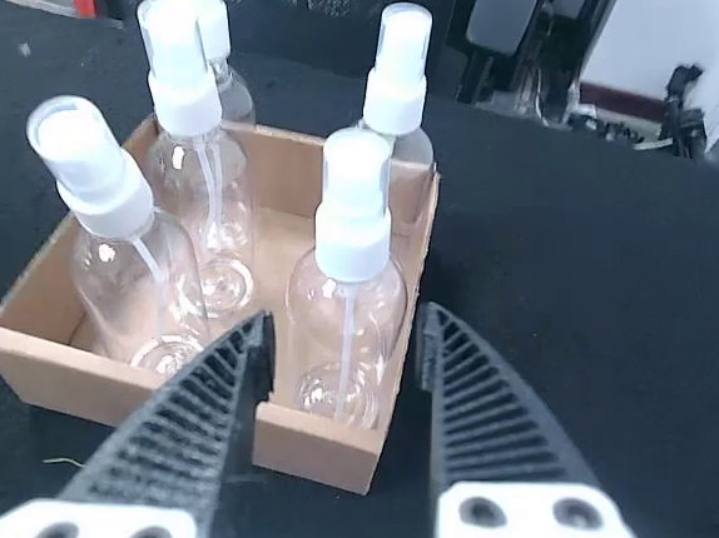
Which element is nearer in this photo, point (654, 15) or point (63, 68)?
point (63, 68)

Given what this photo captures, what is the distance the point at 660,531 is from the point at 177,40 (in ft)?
0.845

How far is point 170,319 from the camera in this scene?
213mm

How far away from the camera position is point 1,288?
0.283m

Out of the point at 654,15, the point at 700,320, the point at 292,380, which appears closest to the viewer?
the point at 292,380

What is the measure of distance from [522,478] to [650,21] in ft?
5.119

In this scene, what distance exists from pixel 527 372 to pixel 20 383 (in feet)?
0.724

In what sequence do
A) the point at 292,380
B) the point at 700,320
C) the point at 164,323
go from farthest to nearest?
the point at 700,320 → the point at 292,380 → the point at 164,323

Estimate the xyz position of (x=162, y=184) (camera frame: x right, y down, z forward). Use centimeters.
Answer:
(-7.8, -3.4, 22.3)

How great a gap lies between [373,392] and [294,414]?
0.038 m

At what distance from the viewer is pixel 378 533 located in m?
0.224

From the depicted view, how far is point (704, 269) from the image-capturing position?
0.325 meters

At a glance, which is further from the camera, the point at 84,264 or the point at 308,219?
the point at 308,219

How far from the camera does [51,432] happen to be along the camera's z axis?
240 millimetres

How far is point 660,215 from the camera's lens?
1.150ft

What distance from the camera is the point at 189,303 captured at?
0.216 meters

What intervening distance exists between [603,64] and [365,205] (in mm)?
1539

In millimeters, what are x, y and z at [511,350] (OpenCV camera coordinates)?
(74, 40, 281)

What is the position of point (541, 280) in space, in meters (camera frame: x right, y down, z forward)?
(0.099, 0.006, 0.311)

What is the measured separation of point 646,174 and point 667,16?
47.78 inches

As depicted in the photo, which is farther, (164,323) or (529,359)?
(529,359)

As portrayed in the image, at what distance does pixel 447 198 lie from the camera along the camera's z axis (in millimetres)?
348

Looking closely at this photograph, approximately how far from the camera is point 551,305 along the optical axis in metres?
0.301
